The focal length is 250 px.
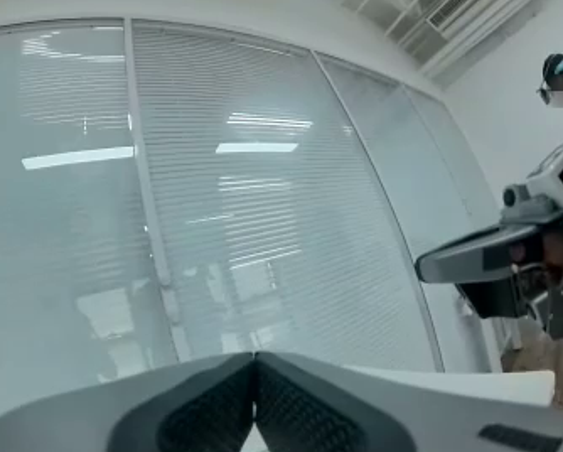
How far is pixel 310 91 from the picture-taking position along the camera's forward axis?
111.7 centimetres

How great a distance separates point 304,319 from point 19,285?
2.436ft

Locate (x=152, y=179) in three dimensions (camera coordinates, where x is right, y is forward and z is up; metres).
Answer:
(-0.346, 0.628, 0.128)

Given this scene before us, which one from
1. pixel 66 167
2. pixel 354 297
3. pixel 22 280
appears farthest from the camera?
pixel 354 297

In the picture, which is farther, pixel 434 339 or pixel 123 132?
pixel 434 339

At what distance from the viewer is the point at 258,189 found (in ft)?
2.58

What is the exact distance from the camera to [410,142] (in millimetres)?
1450

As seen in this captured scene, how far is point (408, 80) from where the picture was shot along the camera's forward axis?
6.375ft

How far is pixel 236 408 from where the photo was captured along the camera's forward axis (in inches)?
3.41

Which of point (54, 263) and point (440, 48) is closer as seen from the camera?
point (54, 263)

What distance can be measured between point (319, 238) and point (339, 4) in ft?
8.28

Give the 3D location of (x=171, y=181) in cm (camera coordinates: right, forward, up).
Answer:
(-30.2, 65.4, 12.6)

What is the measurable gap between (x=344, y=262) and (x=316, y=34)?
1.46m

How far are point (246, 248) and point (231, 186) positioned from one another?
0.20 m

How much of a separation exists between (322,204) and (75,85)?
91.2cm

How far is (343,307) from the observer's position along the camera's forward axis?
0.81 meters

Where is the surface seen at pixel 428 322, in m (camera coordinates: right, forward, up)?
(0.649, 1.005, -0.414)

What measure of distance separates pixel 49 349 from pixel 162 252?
35.1 cm

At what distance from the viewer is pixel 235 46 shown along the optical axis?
986 millimetres

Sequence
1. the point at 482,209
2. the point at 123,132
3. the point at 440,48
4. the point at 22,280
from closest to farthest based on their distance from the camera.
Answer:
the point at 22,280, the point at 123,132, the point at 482,209, the point at 440,48

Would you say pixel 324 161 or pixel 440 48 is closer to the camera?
pixel 324 161

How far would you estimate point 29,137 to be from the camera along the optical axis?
47.2 cm

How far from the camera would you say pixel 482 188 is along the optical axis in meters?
1.99
